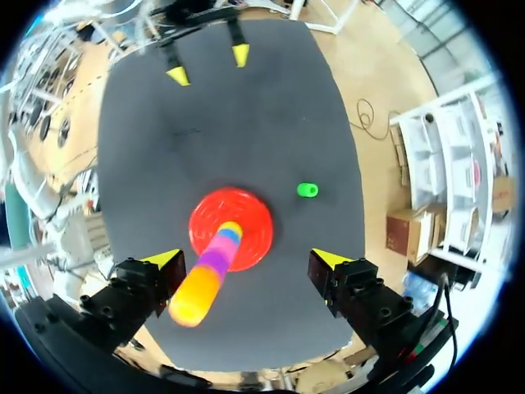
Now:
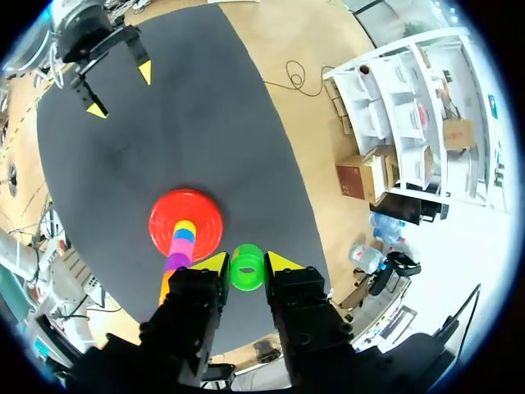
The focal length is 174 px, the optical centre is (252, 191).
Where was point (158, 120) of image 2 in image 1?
[233, 112]
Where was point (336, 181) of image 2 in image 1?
[384, 232]
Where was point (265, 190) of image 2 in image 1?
[325, 216]
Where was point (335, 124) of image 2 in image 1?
[394, 172]
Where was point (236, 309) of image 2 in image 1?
[248, 333]
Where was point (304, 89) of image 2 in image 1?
[371, 131]
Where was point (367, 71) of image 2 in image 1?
[431, 120]
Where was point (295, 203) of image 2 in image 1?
[351, 239]
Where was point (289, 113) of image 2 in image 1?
hidden
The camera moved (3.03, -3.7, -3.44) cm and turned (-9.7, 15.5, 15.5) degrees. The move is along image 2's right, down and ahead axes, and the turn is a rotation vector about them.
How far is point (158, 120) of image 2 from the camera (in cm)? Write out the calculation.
Same point in image 1: (233, 112)
Lens distortion: too large to triangulate
Estimated depth: about 31.7 cm
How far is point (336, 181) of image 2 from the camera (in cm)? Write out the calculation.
Same point in image 1: (384, 232)
Lens distortion: too large to triangulate
Estimated depth: about 143.5 cm
